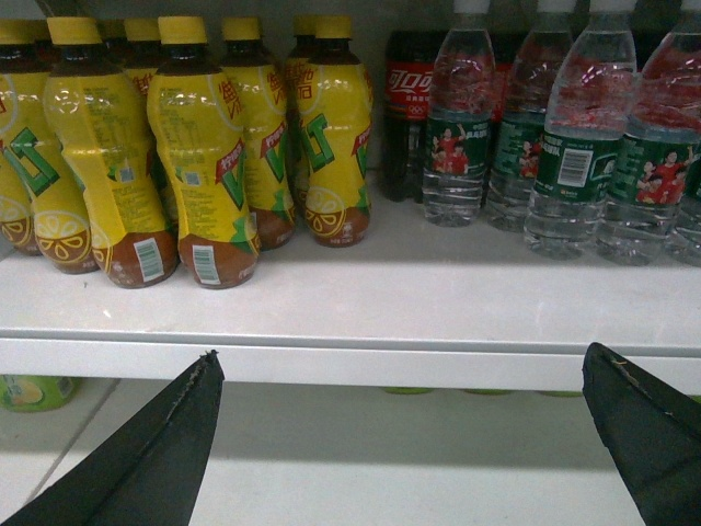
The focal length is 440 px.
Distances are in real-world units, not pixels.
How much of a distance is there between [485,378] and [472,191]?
21.8cm

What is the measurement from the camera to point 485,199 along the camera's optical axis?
48.8 centimetres

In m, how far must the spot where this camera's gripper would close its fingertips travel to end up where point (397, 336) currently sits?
0.226

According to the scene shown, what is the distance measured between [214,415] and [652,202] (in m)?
0.407

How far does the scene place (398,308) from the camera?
0.356 m

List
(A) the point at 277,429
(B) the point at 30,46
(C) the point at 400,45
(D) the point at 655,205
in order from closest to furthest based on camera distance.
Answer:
(B) the point at 30,46
(D) the point at 655,205
(C) the point at 400,45
(A) the point at 277,429

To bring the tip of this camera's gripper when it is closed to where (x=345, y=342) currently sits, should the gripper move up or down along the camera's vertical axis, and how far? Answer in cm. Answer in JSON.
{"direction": "down", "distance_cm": 2.7}

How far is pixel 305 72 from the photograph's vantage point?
0.367 metres

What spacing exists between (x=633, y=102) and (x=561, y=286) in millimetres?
161

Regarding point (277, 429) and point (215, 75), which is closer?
point (215, 75)

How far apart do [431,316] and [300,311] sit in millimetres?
103

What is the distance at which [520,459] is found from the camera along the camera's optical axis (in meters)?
0.516

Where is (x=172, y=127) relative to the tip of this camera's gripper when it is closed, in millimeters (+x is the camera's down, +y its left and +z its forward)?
(-125, 137, 203)

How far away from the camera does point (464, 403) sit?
587mm

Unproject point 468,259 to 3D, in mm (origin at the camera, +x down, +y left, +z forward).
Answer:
(-15, -105, 424)

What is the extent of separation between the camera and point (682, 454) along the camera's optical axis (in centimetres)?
7.5

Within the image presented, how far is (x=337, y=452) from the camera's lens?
52.7 centimetres

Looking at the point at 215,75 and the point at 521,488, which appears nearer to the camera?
the point at 215,75

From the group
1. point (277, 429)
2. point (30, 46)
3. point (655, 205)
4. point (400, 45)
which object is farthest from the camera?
point (277, 429)

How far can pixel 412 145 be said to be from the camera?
1.628 feet

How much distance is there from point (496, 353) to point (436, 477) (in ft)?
0.832

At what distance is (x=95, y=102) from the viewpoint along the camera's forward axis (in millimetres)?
303

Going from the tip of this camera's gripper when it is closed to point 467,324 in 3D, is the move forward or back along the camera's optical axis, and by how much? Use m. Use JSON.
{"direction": "forward", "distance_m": 0.237}

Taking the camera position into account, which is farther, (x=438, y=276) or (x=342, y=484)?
(x=342, y=484)

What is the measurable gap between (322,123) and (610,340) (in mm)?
283

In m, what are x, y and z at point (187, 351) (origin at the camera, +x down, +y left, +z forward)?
(0.056, 0.124, 0.322)

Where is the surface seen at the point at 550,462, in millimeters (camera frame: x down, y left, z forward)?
(220, -224, 512)
